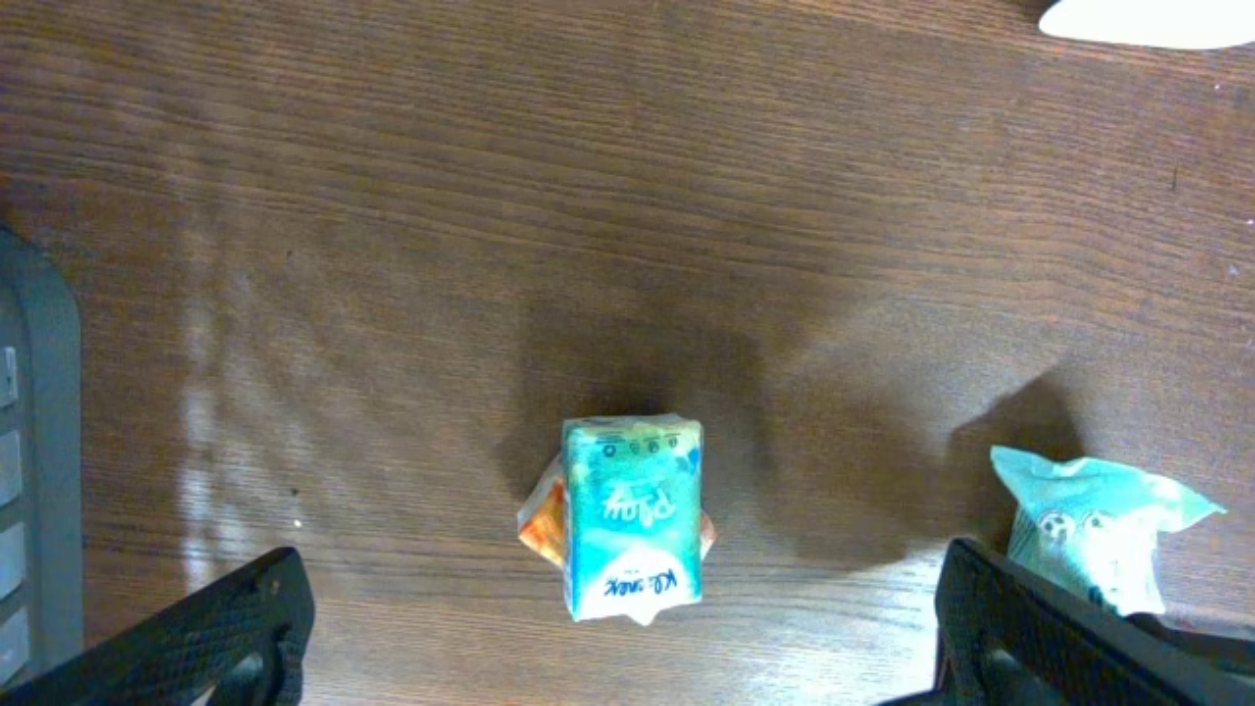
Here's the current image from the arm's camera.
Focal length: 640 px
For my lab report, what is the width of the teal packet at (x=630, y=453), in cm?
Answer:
Approximately 5.1 cm.
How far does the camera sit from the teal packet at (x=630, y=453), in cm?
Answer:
23.7 cm or so.
